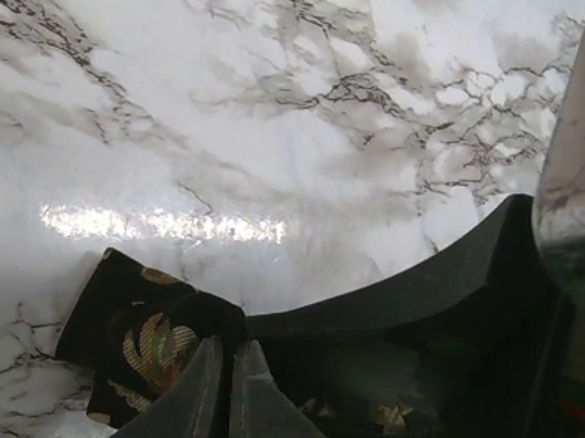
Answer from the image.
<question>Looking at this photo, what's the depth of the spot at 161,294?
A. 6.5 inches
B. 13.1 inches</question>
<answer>A</answer>
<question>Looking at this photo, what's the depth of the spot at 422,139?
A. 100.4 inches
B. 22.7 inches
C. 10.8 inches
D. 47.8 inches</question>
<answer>C</answer>
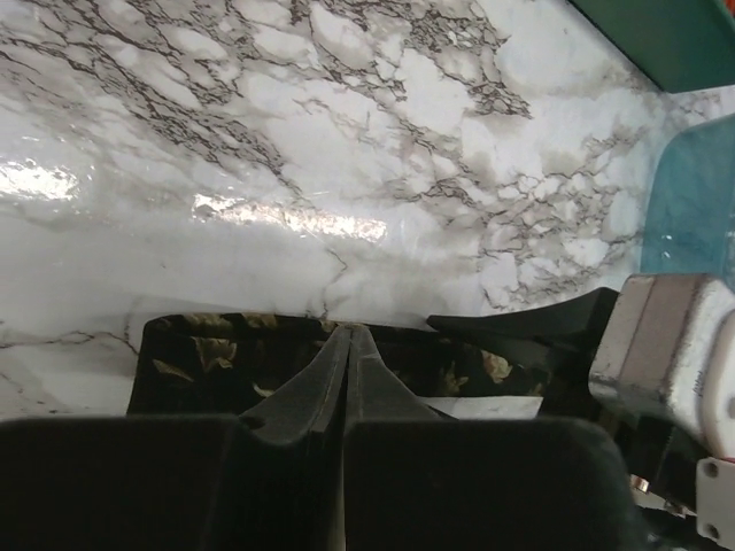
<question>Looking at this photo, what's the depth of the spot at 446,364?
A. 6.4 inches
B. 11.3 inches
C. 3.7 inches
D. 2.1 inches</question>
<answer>B</answer>
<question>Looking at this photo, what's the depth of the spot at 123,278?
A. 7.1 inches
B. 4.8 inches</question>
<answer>A</answer>
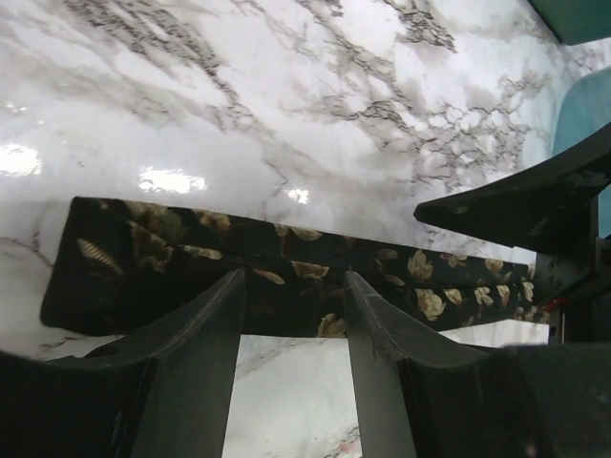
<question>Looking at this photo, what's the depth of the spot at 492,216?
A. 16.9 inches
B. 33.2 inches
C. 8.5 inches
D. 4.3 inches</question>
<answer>C</answer>
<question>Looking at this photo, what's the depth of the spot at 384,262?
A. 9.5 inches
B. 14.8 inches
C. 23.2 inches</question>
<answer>A</answer>
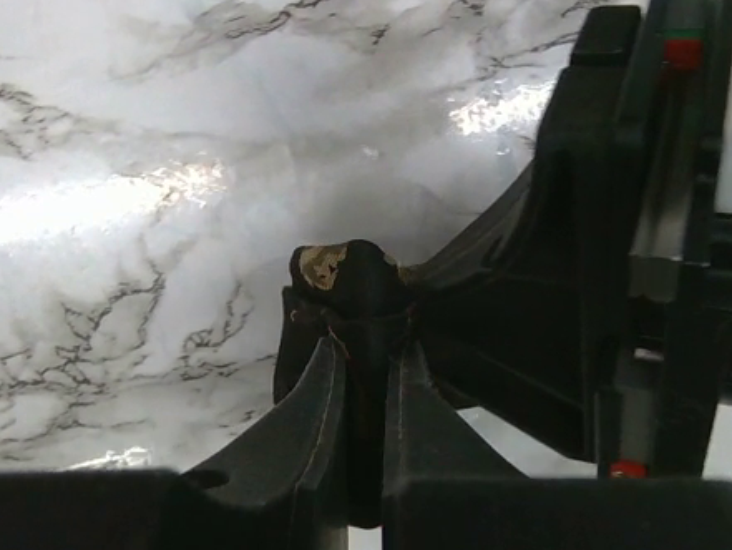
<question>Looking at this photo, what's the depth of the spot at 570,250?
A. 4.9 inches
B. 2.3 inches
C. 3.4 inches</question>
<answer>A</answer>
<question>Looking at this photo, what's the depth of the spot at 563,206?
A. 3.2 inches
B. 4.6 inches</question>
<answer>B</answer>
